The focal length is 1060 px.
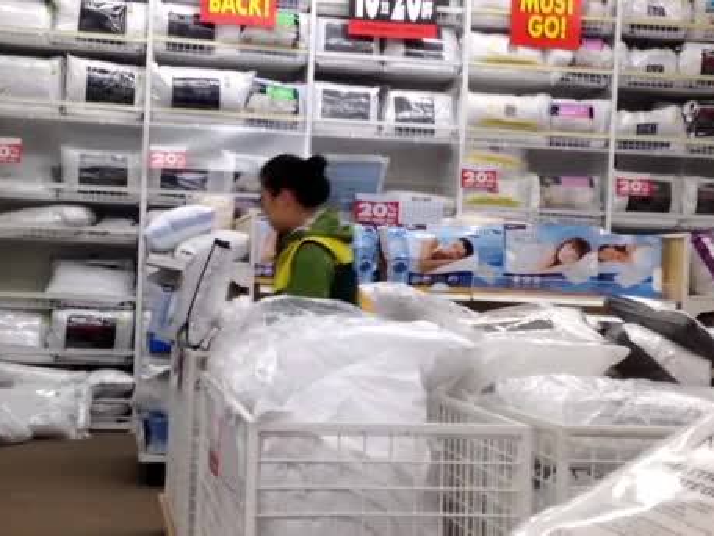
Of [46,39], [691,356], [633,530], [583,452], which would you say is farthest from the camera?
[46,39]

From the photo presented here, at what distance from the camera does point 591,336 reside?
1623 millimetres

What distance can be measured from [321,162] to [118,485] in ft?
5.96

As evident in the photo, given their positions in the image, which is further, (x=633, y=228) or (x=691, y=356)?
(x=633, y=228)

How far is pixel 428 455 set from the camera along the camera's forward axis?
1177mm

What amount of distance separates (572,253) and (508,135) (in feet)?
6.74

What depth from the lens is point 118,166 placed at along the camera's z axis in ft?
17.5

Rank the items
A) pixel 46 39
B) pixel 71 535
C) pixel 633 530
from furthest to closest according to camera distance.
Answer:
1. pixel 46 39
2. pixel 71 535
3. pixel 633 530

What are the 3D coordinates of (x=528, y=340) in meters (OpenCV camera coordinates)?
(0.25, 0.10, 1.52)

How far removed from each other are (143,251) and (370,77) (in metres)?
1.58

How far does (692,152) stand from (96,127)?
3.19 meters

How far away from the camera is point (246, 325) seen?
5.16 feet

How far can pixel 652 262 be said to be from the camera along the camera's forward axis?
11.7 feet

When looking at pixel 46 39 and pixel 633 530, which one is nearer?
pixel 633 530

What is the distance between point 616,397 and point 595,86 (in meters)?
4.78

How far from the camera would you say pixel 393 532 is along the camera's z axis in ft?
3.69

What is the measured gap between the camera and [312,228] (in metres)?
2.62

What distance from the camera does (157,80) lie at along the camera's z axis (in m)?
5.26

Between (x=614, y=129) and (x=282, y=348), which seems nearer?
(x=282, y=348)

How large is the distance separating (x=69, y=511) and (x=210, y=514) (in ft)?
7.63

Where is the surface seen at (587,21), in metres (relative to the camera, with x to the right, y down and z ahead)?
(1.22, -1.30, 5.58)

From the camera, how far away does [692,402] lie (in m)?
1.19

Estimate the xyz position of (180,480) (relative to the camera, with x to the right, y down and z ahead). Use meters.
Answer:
(-0.42, 0.50, 2.50)
